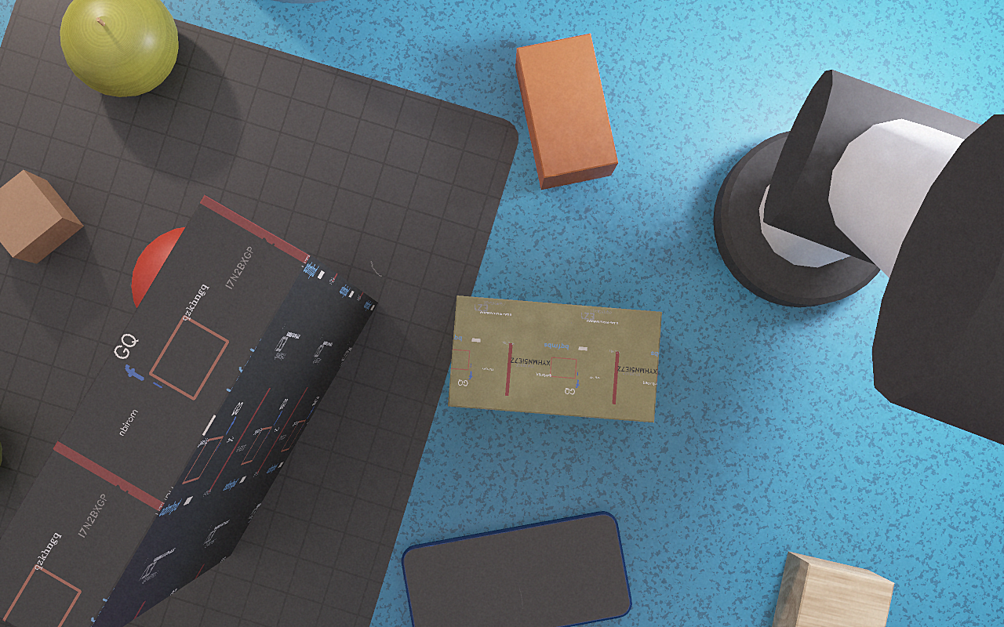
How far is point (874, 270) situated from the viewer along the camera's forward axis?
773mm

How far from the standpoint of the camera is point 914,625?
31.25 inches

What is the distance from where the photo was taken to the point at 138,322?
1.638 feet

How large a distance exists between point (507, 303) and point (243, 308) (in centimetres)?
24.9

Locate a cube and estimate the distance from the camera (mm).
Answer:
(34,218), 764 mm

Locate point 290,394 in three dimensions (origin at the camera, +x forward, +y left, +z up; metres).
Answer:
(0.658, 0.117, -0.045)

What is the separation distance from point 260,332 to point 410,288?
1.010 feet

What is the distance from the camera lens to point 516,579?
2.576 ft

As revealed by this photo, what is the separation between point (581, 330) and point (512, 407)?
63 mm

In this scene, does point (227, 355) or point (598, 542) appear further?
point (598, 542)

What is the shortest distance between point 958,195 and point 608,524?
0.48 metres

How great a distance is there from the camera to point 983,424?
32.8cm

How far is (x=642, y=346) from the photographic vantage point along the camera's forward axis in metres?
0.72

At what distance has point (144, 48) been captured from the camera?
0.75 metres

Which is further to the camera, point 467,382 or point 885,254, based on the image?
point 467,382

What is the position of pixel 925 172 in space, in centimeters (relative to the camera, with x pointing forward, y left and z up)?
(45.7, -16.3, 5.4)

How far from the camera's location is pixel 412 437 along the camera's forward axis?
798 mm

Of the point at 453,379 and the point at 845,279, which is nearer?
the point at 453,379
